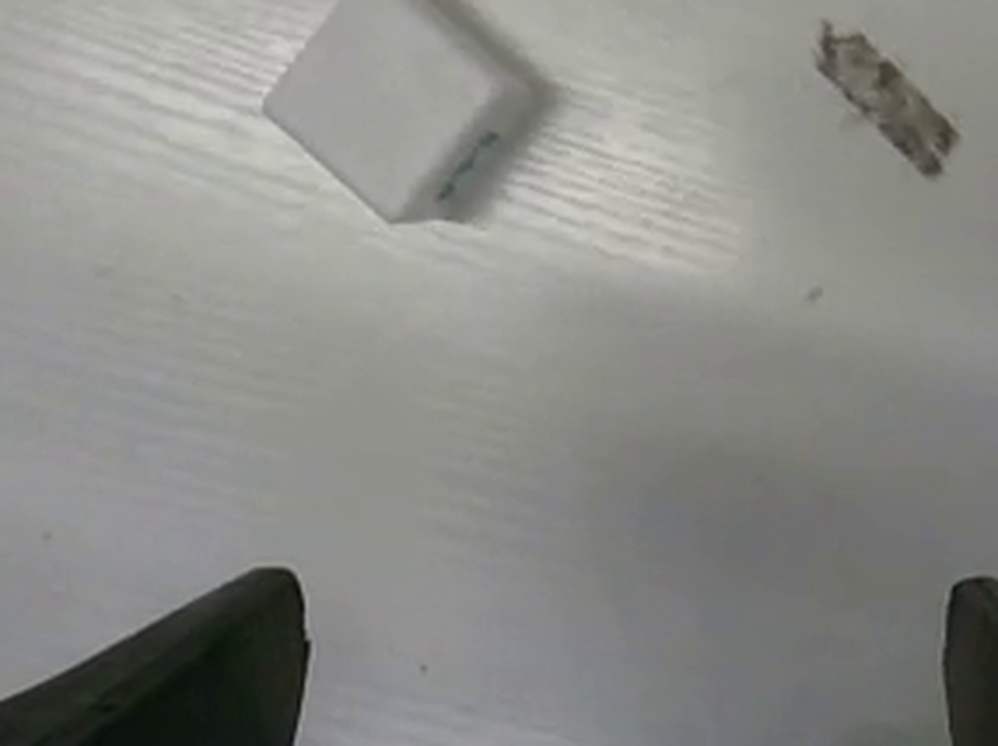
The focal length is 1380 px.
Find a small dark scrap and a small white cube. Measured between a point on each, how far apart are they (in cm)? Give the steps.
Small dark scrap: at (870, 82), depth ≈ 24.2 cm
Small white cube: at (397, 92), depth ≈ 22.0 cm
Difference in the image plane ≈ 7.9 cm
Depth difference = 24.2 − 22.0 = 2.2 cm
Total distance = √(difference in the image plane² + depth difference²) = √(7.9² + 2.2²) = 8.2 cm
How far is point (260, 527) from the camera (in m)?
0.265
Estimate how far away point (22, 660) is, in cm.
27.5
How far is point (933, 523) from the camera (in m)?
0.255
